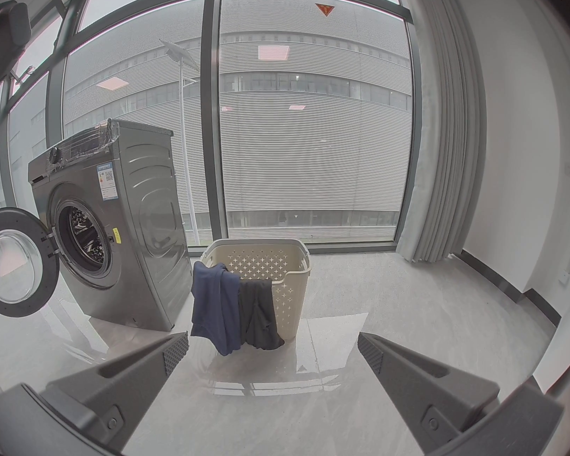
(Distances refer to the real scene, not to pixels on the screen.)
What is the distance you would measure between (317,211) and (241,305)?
3.191ft

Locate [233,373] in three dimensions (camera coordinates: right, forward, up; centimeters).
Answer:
(-17.4, 50.3, -50.7)

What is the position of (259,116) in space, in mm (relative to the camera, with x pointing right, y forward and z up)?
(-149, 1059, 710)

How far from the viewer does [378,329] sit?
2.301 feet

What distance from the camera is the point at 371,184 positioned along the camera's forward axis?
1.315 m

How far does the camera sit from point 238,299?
512 millimetres

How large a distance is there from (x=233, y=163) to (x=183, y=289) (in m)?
0.832

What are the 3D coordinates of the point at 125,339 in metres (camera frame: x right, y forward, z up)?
(-0.702, 0.533, -0.485)

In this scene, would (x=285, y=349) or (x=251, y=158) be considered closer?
(x=285, y=349)

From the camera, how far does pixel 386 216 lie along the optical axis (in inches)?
56.29

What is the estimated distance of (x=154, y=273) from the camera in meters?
0.562

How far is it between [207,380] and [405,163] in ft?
5.920

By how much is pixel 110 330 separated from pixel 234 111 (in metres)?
1.409

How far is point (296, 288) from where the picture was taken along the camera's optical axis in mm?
558

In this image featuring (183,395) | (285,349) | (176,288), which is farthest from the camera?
(176,288)

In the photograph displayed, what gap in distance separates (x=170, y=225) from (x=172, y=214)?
51 mm

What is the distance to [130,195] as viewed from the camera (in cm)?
44.7

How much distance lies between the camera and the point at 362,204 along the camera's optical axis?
4.482 feet

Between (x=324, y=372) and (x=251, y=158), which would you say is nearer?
(x=324, y=372)

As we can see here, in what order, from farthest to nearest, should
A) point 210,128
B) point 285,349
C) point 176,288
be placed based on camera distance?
1. point 210,128
2. point 176,288
3. point 285,349

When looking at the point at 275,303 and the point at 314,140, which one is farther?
the point at 314,140

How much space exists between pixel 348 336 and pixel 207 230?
111.2 centimetres

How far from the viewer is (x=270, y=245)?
2.478ft
